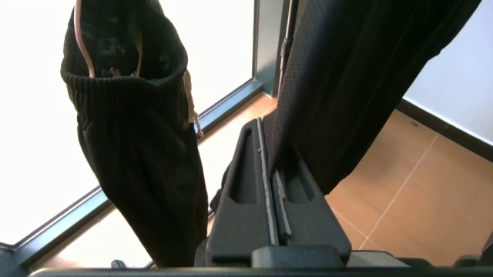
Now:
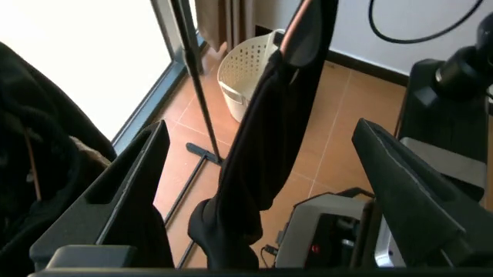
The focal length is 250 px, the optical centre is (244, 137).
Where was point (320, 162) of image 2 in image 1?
[379, 220]
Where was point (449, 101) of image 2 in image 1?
out of view
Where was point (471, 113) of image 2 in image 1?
out of view
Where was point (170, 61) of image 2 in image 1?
[251, 77]
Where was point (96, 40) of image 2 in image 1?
[199, 36]
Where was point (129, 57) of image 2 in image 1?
[219, 60]
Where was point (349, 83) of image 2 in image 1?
[432, 146]
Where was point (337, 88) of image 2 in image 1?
[417, 147]
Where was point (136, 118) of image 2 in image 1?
[205, 117]
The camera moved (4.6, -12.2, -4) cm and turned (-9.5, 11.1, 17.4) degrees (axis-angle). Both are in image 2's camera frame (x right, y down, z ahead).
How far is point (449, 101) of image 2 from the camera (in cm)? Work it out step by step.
Match in image 1: out of view, so can't triangulate
Depth by eye ≈ 49.4 cm
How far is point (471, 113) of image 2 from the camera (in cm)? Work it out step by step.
Match in image 1: out of view, so can't triangulate
Depth by eye ≈ 48.5 cm
